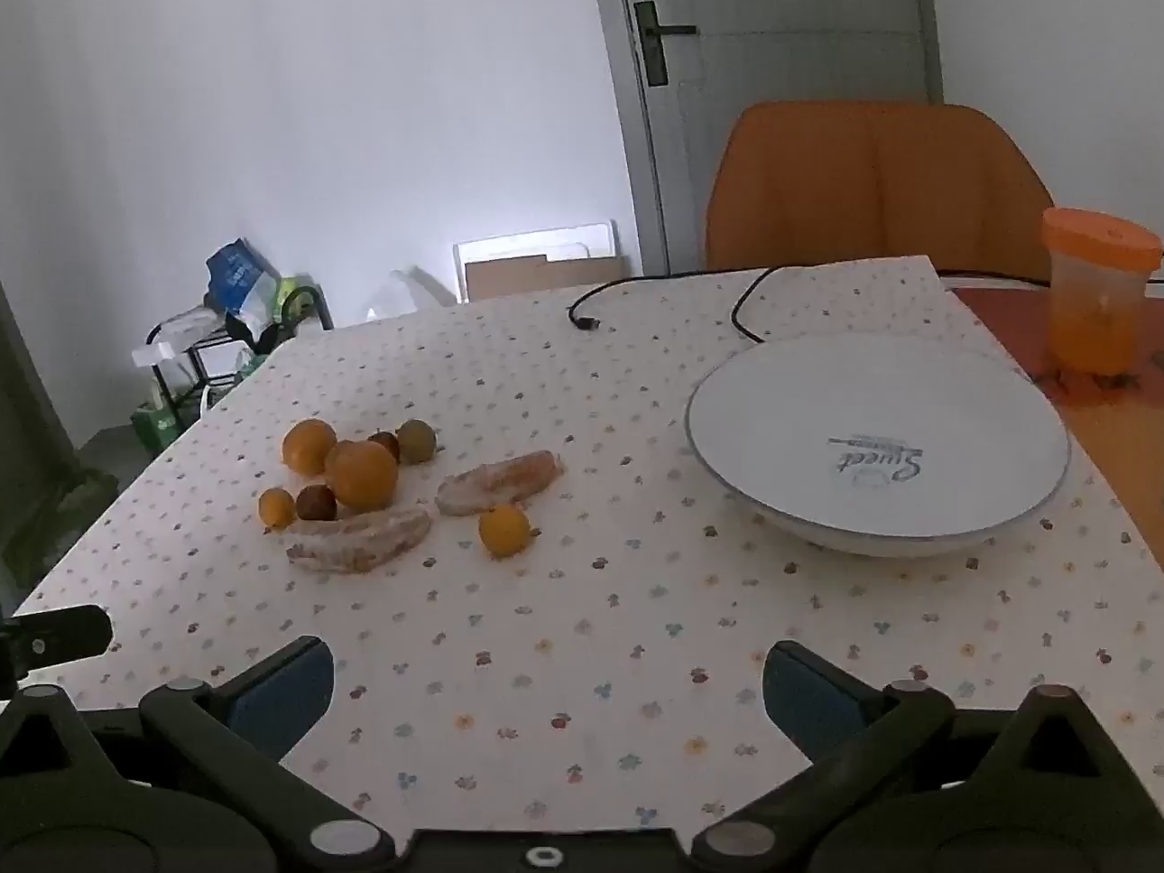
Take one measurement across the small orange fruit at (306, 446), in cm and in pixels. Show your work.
Real size ≈ 3.8 cm
Edges: (296, 471), (319, 419)
Apparent size = sqrt((319 - 296)^2 + (471 - 419)^2) = 57 px
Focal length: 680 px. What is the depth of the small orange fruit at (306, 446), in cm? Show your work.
Distance = focal length * real size / apparent size = 680 * 3.8 / 57 = 45.3 cm
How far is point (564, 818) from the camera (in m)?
0.210
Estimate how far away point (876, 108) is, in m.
0.692
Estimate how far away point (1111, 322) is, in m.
0.342
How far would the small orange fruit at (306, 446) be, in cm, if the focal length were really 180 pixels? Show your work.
Distance = focal length * real size / apparent size = 180 * 3.8 / 57 = 12.0 cm
